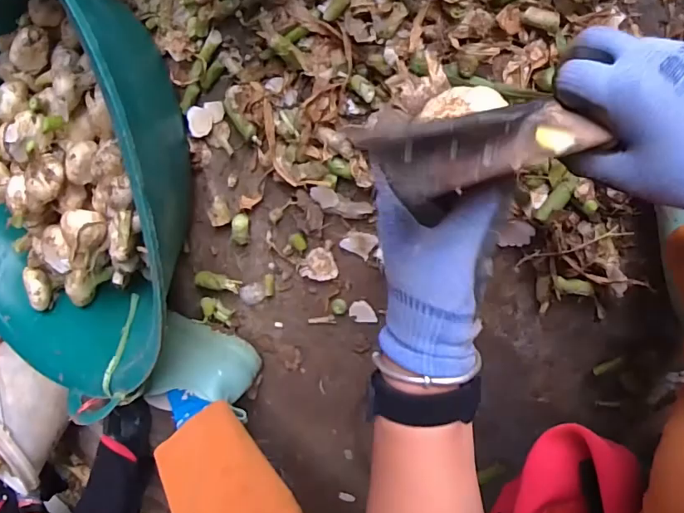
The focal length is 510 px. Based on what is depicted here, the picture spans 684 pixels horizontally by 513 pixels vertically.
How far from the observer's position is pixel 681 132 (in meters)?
0.190

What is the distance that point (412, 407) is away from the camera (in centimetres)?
28.8

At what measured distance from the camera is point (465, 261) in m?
0.247

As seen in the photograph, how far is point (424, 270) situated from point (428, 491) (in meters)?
0.136

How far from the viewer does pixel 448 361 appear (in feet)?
0.878

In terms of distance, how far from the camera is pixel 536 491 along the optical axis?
0.344 m

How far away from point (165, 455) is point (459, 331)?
479 mm

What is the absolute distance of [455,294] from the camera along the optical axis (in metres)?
0.254

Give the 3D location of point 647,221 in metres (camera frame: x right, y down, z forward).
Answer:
(0.296, -0.034, 0.433)

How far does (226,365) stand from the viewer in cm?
63.7

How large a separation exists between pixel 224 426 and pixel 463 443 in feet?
1.189

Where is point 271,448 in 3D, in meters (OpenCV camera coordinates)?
(-0.136, 0.313, 0.813)

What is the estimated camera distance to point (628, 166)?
0.219 meters

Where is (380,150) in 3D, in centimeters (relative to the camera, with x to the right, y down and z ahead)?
(1.4, -4.1, 19.6)

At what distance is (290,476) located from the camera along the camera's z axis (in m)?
0.856
